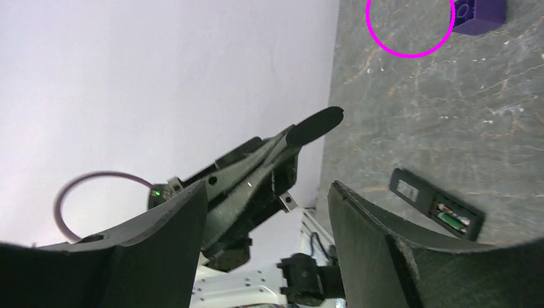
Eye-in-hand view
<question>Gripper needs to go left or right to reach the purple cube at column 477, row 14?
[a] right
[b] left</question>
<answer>a</answer>
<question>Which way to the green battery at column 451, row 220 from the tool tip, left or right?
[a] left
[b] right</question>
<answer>b</answer>
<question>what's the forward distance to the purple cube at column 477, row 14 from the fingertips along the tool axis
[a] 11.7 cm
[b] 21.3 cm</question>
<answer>b</answer>
